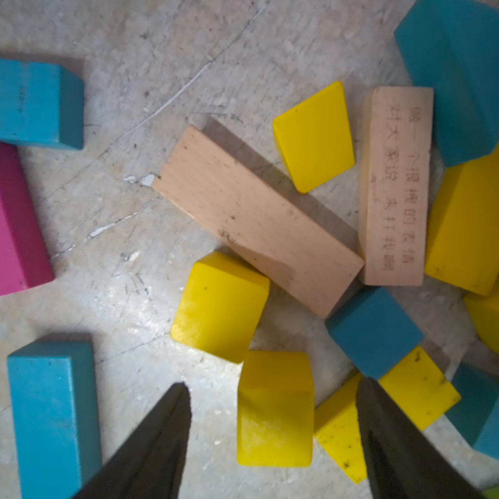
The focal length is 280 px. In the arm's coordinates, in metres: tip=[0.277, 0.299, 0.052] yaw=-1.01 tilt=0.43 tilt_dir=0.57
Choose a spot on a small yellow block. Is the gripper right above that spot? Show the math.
Small yellow block: at (274, 406)
Where the gripper would land: (271, 382)
Offset right in the picture ≈ 0.002 m
Offset up in the picture ≈ -0.007 m
Picture right, in the arm's axes = (cos(yaw), sin(yaw)) = (cos(-1.01), sin(-1.01)) = (0.532, -0.847)
Picture up, in the arm's axes = (-sin(yaw), cos(yaw)) = (0.847, 0.532)
Move = offset right · picture right + offset up · picture up = 0.002 · (0.532, -0.847) + (-0.007) · (0.847, 0.532) = (-0.005, -0.005) m
New position = tip + move = (0.277, 0.299) + (-0.005, -0.005) = (0.272, 0.294) m
Distance to move = √((-0.005)² + (-0.005)²) = 0.007 m
Lined up (within 0.02 m)? 0.007 < 0.02, so yes
